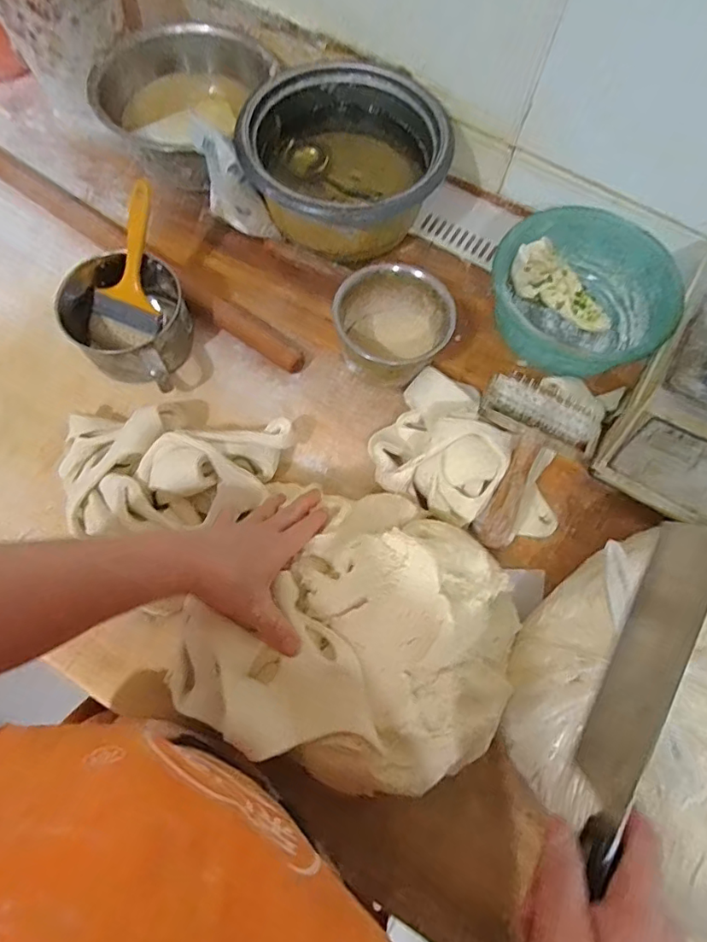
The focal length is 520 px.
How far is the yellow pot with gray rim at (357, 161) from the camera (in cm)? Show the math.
Edges: (235, 150), (454, 150)
Actual size ≈ 27.0 cm
Size in the image = 454 − 235 = 219 px
Depth = focal length × actual size / size in the image = 520 × 27.0 / 219 = 64.1 cm
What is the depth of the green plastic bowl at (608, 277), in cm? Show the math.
Edges: (492, 292), (685, 292)
Actual size ≈ 23.2 cm
Size in the image = 685 − 492 = 193 px
Depth = focal length × actual size / size in the image = 520 × 23.2 / 193 = 62.5 cm
